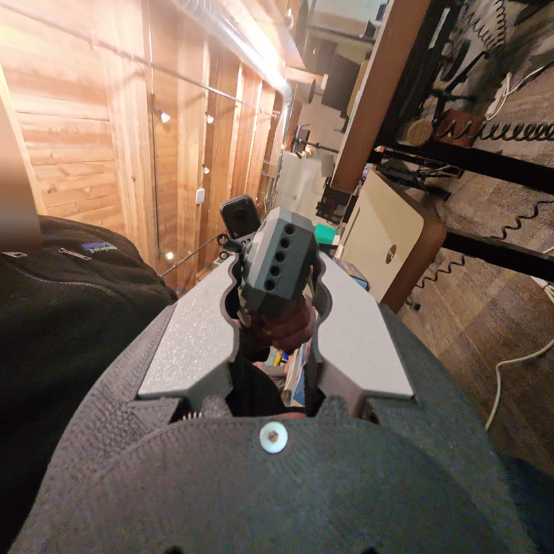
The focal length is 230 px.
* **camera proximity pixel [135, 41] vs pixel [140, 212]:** pixel [135, 41]
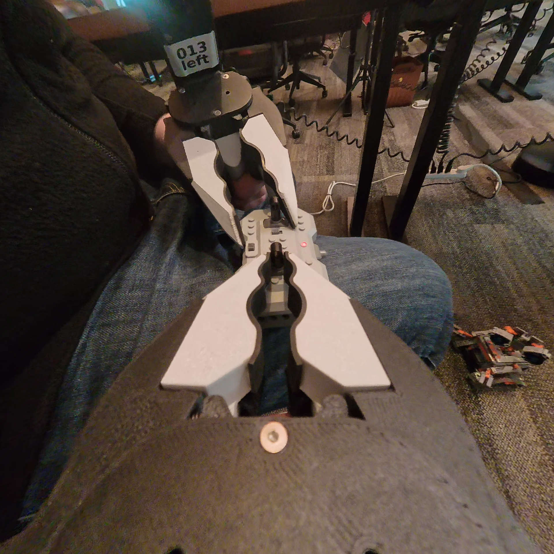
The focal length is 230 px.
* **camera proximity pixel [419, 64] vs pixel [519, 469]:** pixel [519, 469]
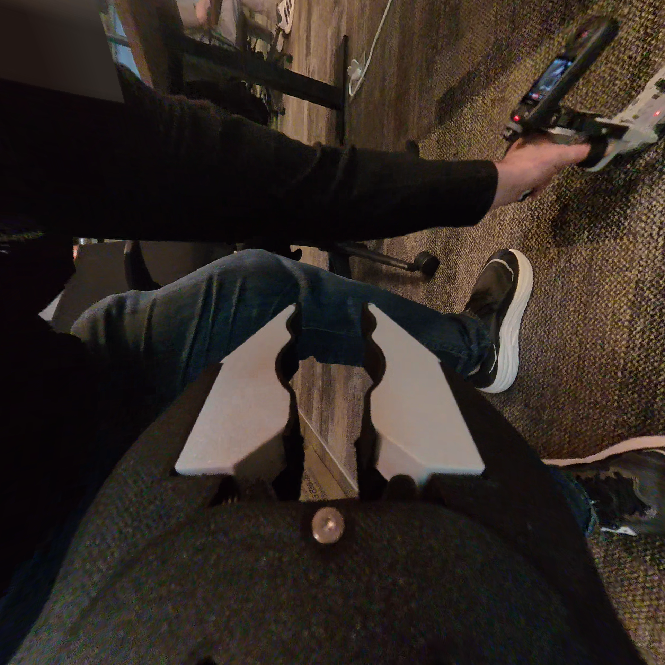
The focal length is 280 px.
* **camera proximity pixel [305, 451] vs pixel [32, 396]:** pixel [32, 396]
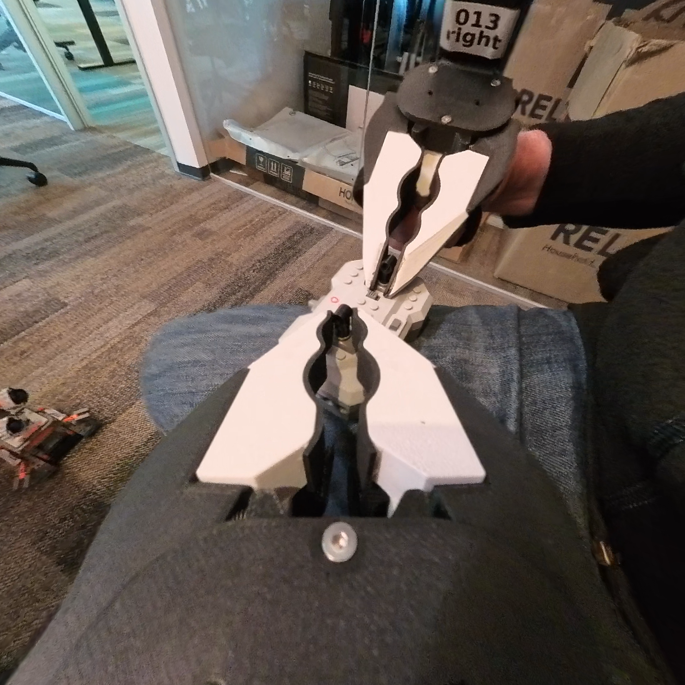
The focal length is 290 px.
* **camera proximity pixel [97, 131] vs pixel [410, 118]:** pixel [410, 118]
